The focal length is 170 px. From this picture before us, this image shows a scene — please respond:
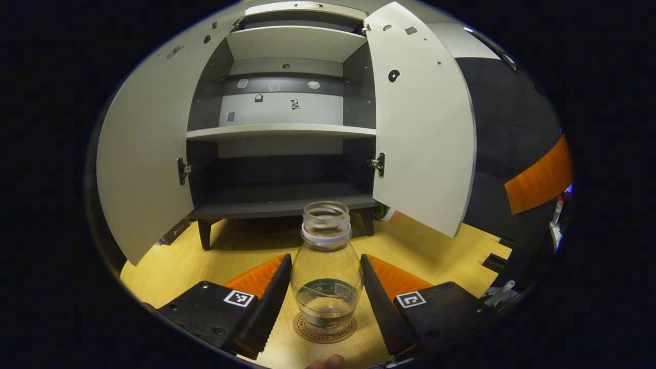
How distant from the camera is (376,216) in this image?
1.749 ft

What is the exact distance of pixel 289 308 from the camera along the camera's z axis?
7.70 inches

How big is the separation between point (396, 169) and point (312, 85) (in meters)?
0.515

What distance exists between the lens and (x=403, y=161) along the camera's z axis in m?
0.299

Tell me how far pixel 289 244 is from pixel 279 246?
2.8 centimetres

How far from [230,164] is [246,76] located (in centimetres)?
41.3

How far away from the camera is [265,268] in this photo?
114mm

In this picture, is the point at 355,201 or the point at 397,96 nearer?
the point at 397,96

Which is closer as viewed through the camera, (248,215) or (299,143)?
(248,215)

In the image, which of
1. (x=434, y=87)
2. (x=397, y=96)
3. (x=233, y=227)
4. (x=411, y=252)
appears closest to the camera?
(x=434, y=87)

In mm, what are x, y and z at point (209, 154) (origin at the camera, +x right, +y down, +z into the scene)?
(-361, -115, 400)

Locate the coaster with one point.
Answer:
(325, 337)

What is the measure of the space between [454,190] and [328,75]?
0.673 m

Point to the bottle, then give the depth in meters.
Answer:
(326, 269), 0.106 meters

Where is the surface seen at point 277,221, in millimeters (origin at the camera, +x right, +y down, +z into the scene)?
(-164, 129, 518)

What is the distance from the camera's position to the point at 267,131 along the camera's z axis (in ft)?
1.032

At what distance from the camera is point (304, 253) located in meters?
0.114

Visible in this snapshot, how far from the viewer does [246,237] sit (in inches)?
16.13

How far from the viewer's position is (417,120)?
0.243m

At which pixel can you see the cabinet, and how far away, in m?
(281,130), 0.317 m
